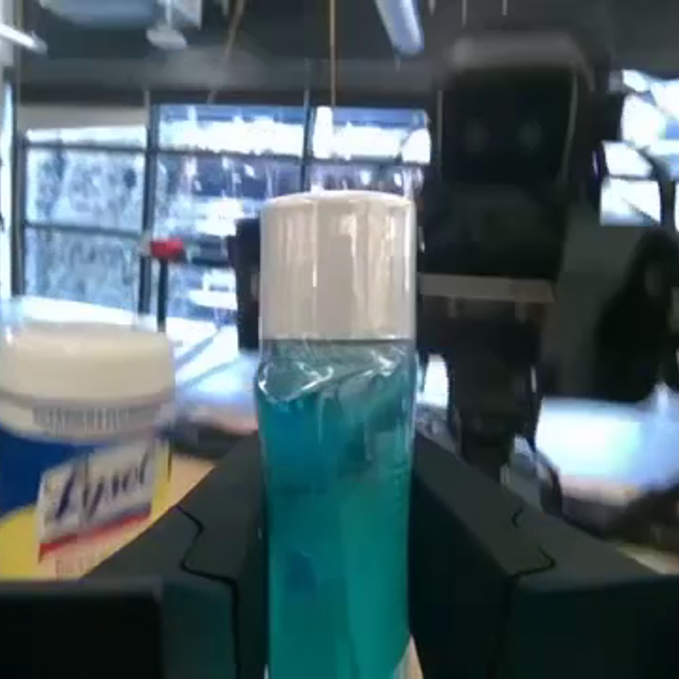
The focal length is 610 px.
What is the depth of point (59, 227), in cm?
536.3
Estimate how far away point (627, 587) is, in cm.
4.4
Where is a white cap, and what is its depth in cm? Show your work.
Position in the image: (338, 270)
Endpoints: (261, 264), (415, 264)
Apparent size = 415 - 261 = 154 px
Actual size ≈ 2.2 cm
Distance from the camera = focal length · actual size / apparent size = 610 · 2.2 / 154 = 8.7 cm
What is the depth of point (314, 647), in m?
0.083
